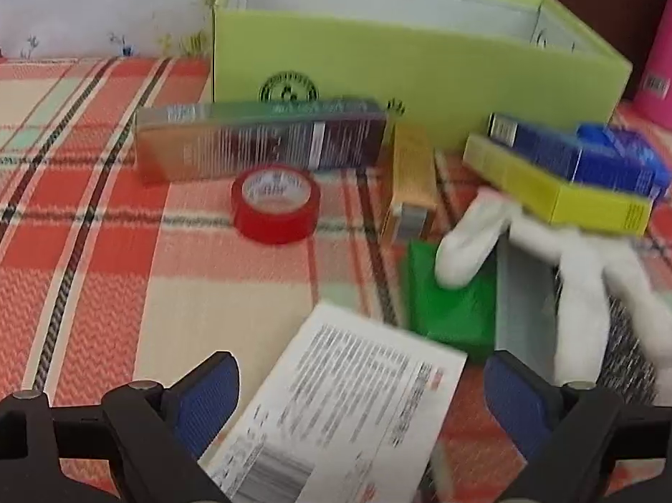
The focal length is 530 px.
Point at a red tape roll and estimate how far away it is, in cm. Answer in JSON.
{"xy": [274, 199], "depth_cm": 26.9}
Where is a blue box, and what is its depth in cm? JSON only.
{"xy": [605, 157], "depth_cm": 24.8}
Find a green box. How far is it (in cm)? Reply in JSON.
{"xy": [445, 48], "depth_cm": 30.6}
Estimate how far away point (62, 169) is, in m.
0.286
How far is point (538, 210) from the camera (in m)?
0.257
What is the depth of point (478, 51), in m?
0.309
